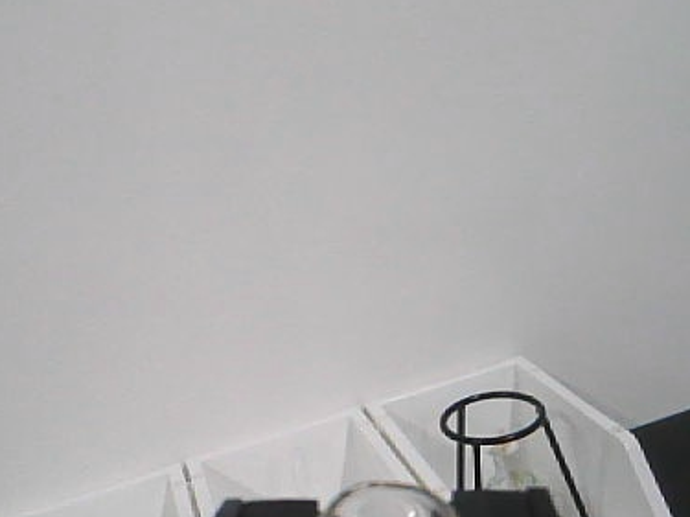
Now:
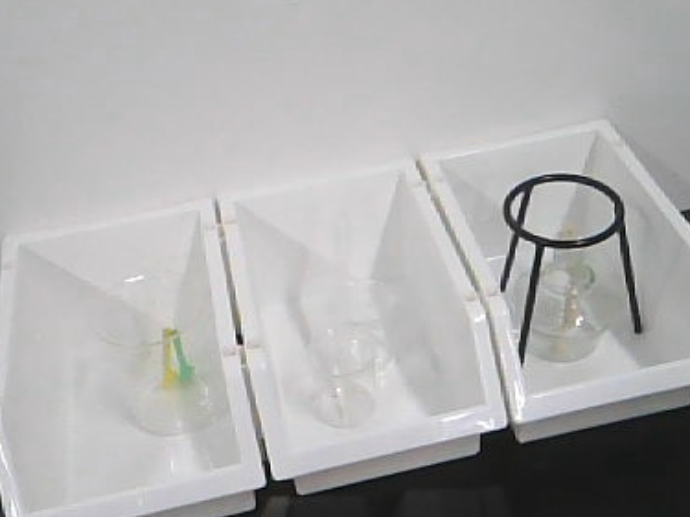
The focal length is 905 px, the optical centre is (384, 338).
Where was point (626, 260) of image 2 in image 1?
[561, 460]
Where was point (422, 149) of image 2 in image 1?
[366, 399]
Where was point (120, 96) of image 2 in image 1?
[95, 375]
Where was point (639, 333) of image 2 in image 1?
out of view
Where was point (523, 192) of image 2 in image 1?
[457, 411]
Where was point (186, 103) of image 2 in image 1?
[153, 376]
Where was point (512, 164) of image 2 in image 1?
[448, 402]
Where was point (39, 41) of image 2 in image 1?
[25, 333]
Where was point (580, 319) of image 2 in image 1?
out of view
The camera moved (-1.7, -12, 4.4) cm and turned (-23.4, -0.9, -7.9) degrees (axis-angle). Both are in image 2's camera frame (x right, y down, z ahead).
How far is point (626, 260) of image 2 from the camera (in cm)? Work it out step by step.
In image 1: (561, 460)
Lens distortion: small
Corrected for the turn = (561, 460) rotated by (23.4, 0.9, 7.9) degrees = (588, 110)
Parallax in y = 110 - 260 = -150 px
Pixels from centre = 110 - 338 = -228 px
Depth = (focal length * move down - pixels from centre * move ahead) / parallax = (905 * (-12) - (-228) * 4.4) / (-150) = (-10860 - (-1003.2)) / (-150) = -9856.8 / (-150) = 65.7 cm
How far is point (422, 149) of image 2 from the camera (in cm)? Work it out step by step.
In image 1: (366, 399)
Lens distortion: small
Corrected for the turn = (366, 399) rotated by (23.4, 0.9, 7.9) degrees = (398, 16)
Parallax in y = 16 - 149 = -133 px
Pixels from centre = 16 - 338 = -322 px
Depth = (focal length * move down - pixels from centre * move ahead) / parallax = (905 * (-12) - (-322) * 4.4) / (-133) = (-10860 - (-1416.8)) / (-133) = -9443.2 / (-133) = 71.0 cm
